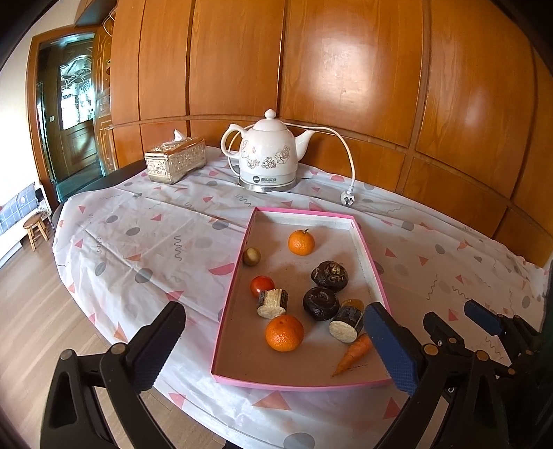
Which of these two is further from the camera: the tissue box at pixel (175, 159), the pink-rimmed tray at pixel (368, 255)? tissue box
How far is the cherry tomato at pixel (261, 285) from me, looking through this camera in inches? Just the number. 9.5
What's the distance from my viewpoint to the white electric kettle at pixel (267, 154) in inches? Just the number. 18.2
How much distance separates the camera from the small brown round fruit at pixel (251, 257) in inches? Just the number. 11.2
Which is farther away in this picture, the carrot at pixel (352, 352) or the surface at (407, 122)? surface at (407, 122)
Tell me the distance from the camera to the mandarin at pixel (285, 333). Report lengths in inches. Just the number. 7.1
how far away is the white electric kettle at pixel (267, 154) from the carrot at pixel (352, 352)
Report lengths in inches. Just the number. 16.4
